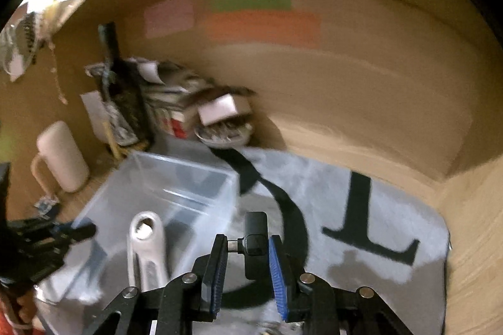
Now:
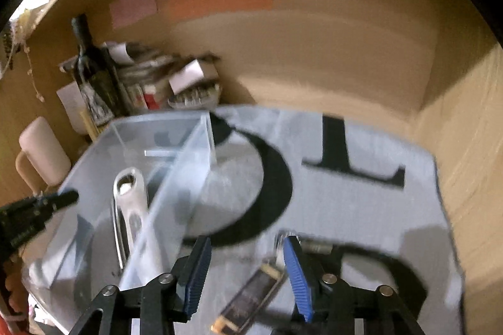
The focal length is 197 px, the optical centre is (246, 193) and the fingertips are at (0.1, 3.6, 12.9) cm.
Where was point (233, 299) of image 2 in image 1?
out of view
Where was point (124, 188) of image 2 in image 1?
[143, 233]
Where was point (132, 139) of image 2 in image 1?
[154, 174]
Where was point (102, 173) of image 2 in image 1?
[120, 202]
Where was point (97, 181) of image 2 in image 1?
[115, 209]
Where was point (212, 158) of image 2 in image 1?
[235, 212]
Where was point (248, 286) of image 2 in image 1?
out of view
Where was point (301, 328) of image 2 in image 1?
out of view
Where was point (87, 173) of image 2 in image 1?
[105, 204]
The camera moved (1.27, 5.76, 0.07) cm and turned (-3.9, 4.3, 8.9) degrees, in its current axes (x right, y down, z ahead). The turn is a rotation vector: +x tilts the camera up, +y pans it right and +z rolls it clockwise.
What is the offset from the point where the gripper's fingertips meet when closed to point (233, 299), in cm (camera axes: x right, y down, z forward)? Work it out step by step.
Match in image 1: out of view, so can't triangulate
Depth ~ 15.6 cm
Right of the camera ~ -1.1 cm
Down from the camera ~ 9.4 cm
Offset = (right, down, depth) - fingertips = (-1.1, 9.4, 15.6) - (0.1, 3.6, 12.9) = (-1.2, 5.8, 2.7) cm
Between the fingers? no
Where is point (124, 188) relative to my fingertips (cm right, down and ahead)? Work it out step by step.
Match in image 1: (143, 233)
Lens distortion: too large to triangulate
Depth ~ 19.8 cm
Right of the camera ~ -14.1 cm
Down from the camera ~ -0.7 cm
Offset = (right, down, depth) - fingertips = (-14.1, -0.7, 19.8) - (0.1, 3.6, 12.9) = (-14.2, -4.3, 6.9) cm
Between the fingers? no
